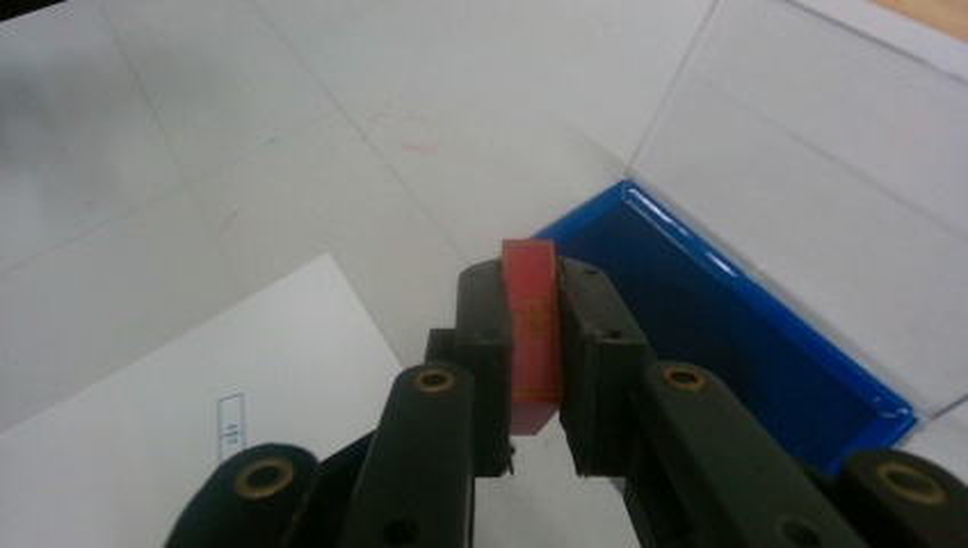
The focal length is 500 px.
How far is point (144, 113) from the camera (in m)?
0.30
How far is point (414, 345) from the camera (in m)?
0.20
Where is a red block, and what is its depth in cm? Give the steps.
Pixel: (528, 263)
Edges: (528, 239), (536, 431)
Span in pixels = √((536 - 528)² + (431 - 239)²) = 192 px
True span ≈ 4.2 cm
Depth = focal length × true span / span in pixels = 500 × 4.2 / 192 = 10.9 cm
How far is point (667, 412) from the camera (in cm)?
6.4
